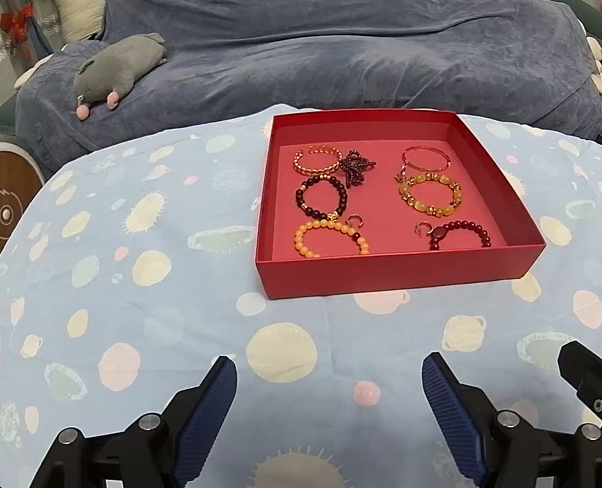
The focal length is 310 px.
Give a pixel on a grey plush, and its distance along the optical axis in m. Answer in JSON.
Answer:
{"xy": [116, 70], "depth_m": 0.795}

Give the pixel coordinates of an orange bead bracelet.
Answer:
(330,240)

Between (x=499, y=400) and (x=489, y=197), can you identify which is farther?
(x=489, y=197)

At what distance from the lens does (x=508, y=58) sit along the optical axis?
787 millimetres

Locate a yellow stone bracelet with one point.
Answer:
[429, 192]

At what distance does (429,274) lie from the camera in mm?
232

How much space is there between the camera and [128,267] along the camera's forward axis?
0.299m

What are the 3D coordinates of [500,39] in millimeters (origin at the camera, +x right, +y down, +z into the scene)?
(741, -830, 834)

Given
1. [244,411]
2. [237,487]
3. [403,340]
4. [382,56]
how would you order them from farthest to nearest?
1. [382,56]
2. [403,340]
3. [244,411]
4. [237,487]

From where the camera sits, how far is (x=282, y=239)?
0.969ft

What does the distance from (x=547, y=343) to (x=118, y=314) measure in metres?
0.395

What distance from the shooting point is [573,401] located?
0.156 metres

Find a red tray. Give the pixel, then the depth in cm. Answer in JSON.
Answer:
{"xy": [398, 270], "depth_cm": 22.5}

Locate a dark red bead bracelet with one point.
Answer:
(460, 234)

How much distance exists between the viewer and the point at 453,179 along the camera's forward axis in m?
0.335

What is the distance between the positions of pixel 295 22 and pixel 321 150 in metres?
0.956

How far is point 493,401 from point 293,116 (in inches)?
14.66

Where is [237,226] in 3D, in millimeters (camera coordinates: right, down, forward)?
(-65, -19, 317)

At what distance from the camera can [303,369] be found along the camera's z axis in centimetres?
21.4

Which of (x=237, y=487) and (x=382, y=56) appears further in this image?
(x=382, y=56)

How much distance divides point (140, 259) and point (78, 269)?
0.325 ft

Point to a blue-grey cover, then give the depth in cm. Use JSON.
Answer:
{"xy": [337, 42], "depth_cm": 89.7}

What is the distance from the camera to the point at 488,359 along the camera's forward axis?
0.198 metres
